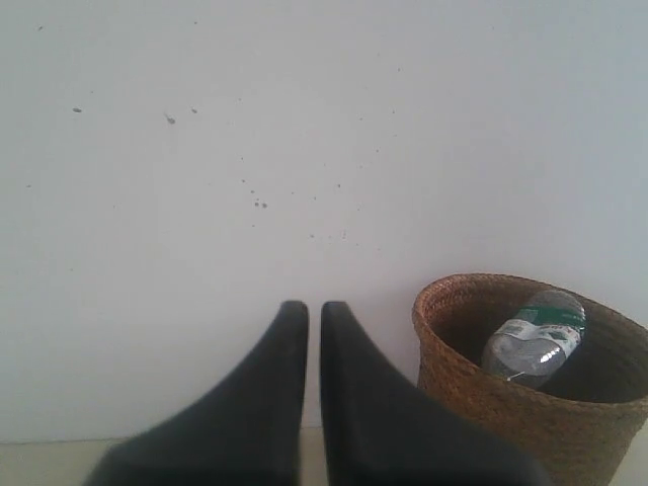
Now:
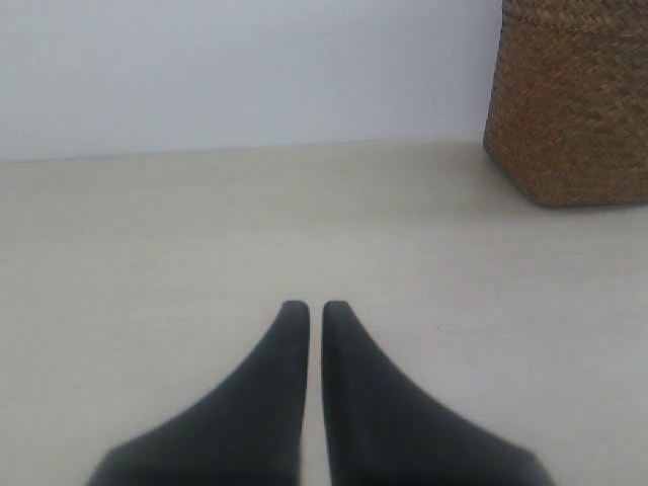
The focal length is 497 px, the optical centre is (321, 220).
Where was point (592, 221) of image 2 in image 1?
out of view
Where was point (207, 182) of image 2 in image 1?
out of view
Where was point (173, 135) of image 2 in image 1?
[97, 424]
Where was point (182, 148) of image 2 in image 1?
[105, 436]
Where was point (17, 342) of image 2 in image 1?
out of view
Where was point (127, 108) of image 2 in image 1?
[52, 400]
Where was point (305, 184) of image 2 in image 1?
out of view
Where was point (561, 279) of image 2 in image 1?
out of view
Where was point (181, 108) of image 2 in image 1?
[110, 400]
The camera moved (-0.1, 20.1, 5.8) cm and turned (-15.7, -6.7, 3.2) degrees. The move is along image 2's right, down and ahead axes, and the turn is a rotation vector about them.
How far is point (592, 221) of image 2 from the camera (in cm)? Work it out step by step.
In image 1: out of view, so can't triangulate
Estimated depth ≈ 49.5 cm
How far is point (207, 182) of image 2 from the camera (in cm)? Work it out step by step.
In image 1: out of view, so can't triangulate
Estimated depth ≈ 59.2 cm
